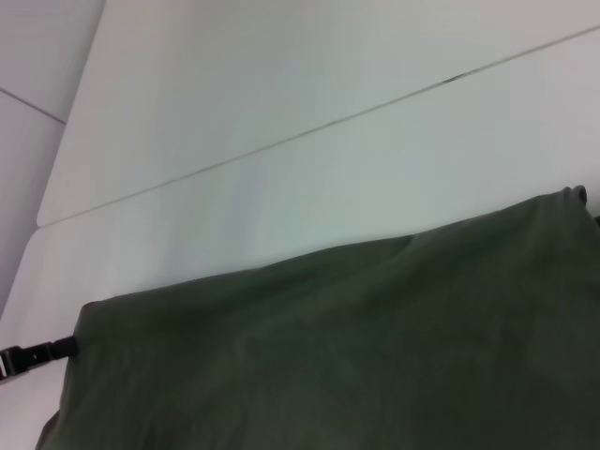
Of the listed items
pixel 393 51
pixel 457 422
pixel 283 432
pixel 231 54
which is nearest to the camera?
pixel 457 422

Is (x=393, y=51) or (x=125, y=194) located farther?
(x=125, y=194)

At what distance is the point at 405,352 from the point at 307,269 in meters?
0.115

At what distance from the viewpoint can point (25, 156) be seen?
3.242 ft

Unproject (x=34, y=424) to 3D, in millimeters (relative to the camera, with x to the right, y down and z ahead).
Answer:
(-311, 226, 659)

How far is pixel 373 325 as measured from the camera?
363mm

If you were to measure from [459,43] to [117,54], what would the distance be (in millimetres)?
690

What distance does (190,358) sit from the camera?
0.481m

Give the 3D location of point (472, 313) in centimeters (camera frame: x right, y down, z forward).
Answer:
(9.4, 4.9, 32.1)

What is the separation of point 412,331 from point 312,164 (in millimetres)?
190

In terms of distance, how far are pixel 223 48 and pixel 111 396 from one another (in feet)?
1.345

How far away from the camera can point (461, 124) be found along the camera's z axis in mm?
390

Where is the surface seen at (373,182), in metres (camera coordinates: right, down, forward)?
(0.051, -0.034, 0.425)

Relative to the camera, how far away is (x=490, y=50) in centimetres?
40.0

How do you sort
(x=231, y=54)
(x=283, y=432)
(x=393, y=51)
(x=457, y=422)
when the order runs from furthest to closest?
(x=231, y=54) → (x=393, y=51) → (x=283, y=432) → (x=457, y=422)

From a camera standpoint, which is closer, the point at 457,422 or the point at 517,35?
the point at 457,422

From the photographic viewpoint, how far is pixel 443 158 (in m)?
0.388

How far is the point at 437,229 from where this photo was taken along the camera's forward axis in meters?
0.360

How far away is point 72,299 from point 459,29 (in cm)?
55.0

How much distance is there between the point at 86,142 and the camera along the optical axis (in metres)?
0.891

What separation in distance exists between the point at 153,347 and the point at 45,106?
664 millimetres

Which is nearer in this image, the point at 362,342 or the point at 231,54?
the point at 362,342

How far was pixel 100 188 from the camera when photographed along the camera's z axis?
0.787 meters
